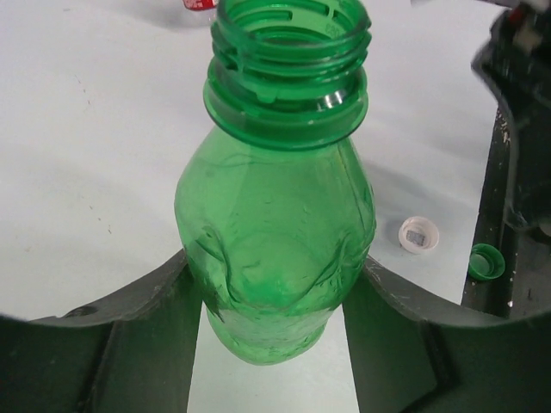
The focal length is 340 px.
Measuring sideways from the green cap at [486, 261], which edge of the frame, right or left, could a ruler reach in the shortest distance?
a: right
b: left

a

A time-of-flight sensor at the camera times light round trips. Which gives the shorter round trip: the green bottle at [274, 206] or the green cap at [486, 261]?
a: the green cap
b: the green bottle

b

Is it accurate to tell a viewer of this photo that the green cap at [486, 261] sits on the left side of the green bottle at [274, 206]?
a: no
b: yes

a

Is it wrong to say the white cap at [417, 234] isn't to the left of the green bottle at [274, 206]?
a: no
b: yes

a

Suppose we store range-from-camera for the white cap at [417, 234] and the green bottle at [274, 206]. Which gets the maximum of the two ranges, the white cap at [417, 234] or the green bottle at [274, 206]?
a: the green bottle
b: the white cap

b

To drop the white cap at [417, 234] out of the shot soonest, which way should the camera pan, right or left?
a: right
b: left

b

